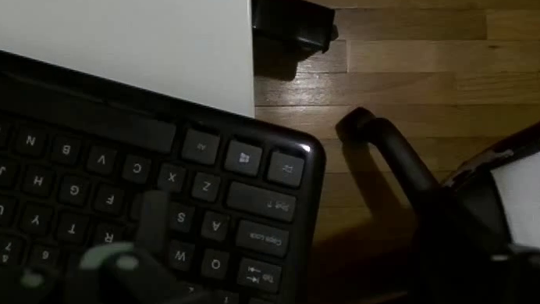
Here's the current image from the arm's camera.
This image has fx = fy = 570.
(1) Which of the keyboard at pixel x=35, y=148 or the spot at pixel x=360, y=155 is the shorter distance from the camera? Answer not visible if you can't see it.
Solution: The keyboard at pixel x=35, y=148
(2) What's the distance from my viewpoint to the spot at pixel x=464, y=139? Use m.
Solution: 1.171 meters
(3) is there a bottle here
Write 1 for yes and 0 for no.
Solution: 0
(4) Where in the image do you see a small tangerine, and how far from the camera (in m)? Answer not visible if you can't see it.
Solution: not visible
